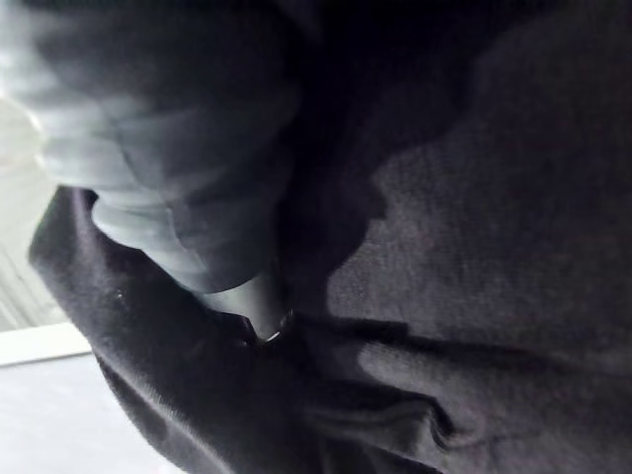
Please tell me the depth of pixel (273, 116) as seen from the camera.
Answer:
74 mm
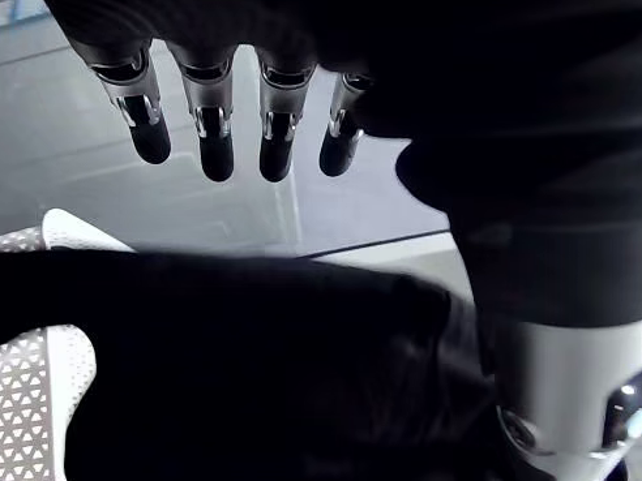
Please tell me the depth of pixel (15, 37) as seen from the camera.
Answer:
341 mm
